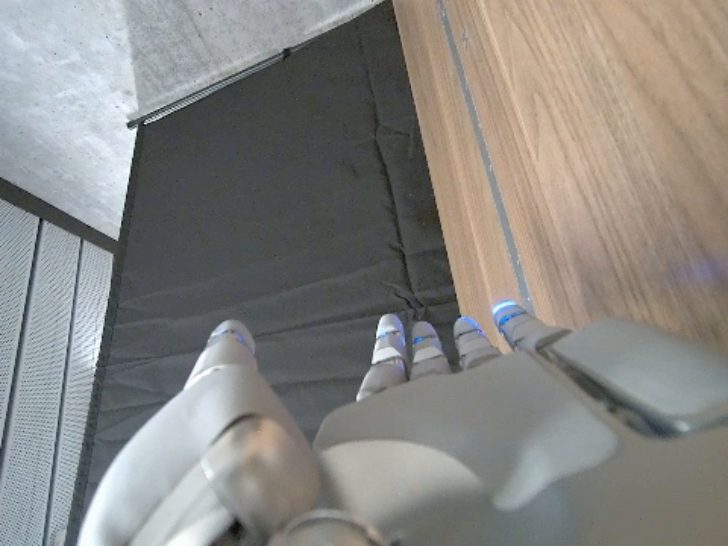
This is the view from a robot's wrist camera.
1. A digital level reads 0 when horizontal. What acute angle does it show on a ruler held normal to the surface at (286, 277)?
approximately 7°
